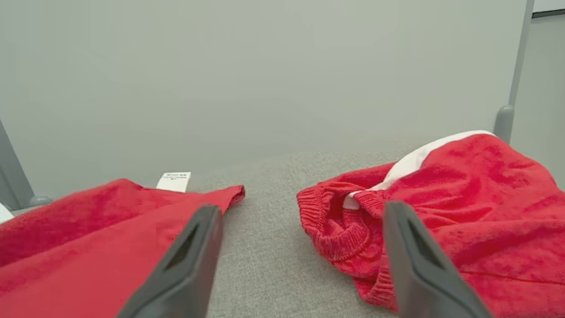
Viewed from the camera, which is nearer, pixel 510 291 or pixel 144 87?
pixel 510 291

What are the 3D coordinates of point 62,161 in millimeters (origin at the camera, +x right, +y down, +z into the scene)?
(-369, 5, 688)

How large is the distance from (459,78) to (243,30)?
0.44 metres

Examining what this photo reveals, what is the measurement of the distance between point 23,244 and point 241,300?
0.563 feet

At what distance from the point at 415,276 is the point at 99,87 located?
2.195 feet

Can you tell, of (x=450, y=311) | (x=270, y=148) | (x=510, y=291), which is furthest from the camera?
(x=270, y=148)

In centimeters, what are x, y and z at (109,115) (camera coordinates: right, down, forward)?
(-28.3, -7.0, 67.7)

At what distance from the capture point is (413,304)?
0.08m

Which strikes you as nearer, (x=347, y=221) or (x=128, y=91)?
(x=347, y=221)

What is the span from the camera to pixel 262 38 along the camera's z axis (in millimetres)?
688

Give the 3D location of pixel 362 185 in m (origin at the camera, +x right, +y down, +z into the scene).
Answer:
(0.063, 0.022, 0.321)

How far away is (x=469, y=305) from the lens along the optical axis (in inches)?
2.91

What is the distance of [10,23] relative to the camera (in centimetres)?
59.3

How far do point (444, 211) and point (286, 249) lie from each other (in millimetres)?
115

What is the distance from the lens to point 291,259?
0.29m

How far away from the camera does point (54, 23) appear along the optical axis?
0.61m

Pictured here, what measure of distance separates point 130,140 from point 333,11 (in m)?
0.41

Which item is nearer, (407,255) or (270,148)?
(407,255)

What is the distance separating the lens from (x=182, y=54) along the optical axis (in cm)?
66.8

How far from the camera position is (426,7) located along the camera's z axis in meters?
0.73

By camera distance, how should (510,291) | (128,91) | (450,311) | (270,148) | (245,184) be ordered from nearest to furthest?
(450,311) → (510,291) → (245,184) → (128,91) → (270,148)

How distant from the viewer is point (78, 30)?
61.8 cm

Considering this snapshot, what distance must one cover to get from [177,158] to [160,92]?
12.0 cm
